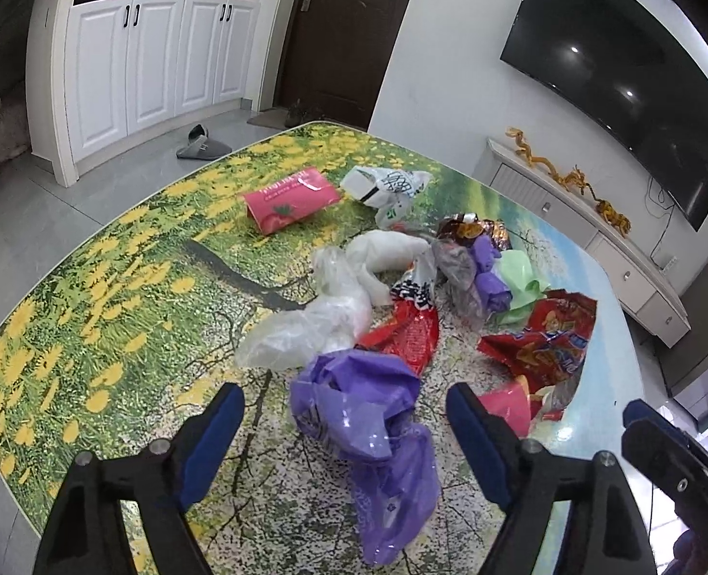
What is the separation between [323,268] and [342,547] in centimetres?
15.2

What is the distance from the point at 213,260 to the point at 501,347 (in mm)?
202

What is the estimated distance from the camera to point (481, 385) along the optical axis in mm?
172

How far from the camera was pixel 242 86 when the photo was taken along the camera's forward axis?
1.803 metres

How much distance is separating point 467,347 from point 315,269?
0.115 m

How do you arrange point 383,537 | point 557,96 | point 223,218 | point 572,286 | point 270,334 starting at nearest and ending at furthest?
1. point 383,537
2. point 270,334
3. point 223,218
4. point 572,286
5. point 557,96

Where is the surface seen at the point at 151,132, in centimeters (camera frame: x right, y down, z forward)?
(-117.8, -94.4, 127.2)

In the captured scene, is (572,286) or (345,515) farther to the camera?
(572,286)

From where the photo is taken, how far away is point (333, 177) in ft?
1.027

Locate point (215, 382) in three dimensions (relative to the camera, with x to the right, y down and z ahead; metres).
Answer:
(-0.070, 0.047, 0.133)

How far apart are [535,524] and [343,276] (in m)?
0.149

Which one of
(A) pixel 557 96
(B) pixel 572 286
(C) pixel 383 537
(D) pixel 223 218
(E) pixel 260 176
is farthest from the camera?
(A) pixel 557 96

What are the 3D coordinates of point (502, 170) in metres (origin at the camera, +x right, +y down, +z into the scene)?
(0.620, -0.498, 1.065)

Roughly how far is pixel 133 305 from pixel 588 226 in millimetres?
1539

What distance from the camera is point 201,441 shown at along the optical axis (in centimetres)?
7.0

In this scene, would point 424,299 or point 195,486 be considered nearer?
point 195,486

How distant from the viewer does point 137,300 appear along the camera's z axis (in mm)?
150

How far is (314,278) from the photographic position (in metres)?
0.200

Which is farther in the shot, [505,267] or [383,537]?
[505,267]

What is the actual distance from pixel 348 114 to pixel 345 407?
231.3 centimetres

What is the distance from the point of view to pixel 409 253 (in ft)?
0.661

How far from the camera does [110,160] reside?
42.87 inches

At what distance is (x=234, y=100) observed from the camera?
6.000 feet
